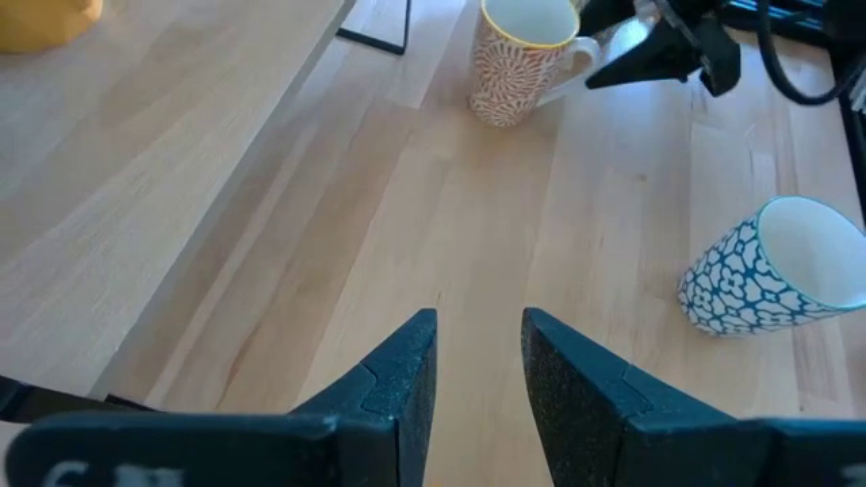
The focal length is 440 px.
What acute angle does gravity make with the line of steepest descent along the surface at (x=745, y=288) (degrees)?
4°
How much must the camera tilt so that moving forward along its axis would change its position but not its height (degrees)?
62°
